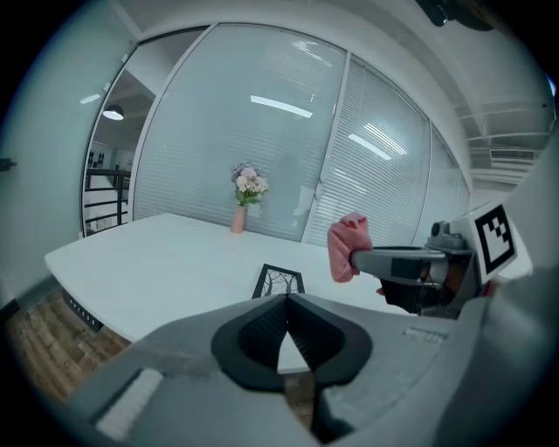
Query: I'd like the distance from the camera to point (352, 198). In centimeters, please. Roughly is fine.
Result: Looking through the camera, point (352, 198) is about 73 centimeters away.
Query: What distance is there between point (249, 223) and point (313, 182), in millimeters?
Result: In the real scene, point (249, 223) and point (313, 182) are separated by 411 millimeters, point to point.
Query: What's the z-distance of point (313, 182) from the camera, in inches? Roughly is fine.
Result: Along the camera's viewing axis, point (313, 182) is 27 inches out.
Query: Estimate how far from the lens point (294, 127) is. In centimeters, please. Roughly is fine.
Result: Along the camera's viewing axis, point (294, 127) is 61 centimeters out.
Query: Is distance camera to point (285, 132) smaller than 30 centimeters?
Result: No
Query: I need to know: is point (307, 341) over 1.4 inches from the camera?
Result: Yes
